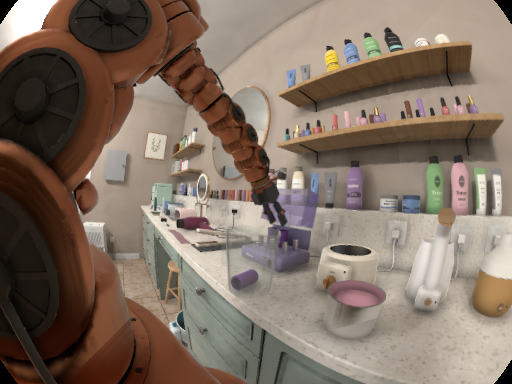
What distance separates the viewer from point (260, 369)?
1.038 feet

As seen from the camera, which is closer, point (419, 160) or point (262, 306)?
point (262, 306)

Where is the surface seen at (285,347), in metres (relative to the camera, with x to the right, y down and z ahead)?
(0.057, 0.301, 0.265)

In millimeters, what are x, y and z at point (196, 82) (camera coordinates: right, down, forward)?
(-132, -242, 344)

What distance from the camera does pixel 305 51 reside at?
2.992 ft

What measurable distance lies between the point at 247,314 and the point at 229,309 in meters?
0.139

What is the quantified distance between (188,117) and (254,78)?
1690mm

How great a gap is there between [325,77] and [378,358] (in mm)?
882

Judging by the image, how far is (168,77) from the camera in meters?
0.301

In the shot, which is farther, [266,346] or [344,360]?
[266,346]

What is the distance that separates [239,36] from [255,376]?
84.02 inches

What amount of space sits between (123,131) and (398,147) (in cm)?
301.9

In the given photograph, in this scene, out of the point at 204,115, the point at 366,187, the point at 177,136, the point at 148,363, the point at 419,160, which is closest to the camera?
the point at 148,363

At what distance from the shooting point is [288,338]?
23.0 cm

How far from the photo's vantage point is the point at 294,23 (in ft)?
3.211

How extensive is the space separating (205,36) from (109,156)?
76.97 inches

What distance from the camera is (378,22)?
1.686ft

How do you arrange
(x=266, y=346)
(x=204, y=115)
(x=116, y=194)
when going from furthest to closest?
1. (x=116, y=194)
2. (x=204, y=115)
3. (x=266, y=346)

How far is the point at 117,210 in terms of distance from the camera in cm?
209.8

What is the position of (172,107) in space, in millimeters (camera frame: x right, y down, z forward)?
(-1360, -1376, 2576)

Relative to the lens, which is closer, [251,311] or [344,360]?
[344,360]

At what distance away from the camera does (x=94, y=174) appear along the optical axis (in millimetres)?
1863

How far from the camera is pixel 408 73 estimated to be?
0.445 m
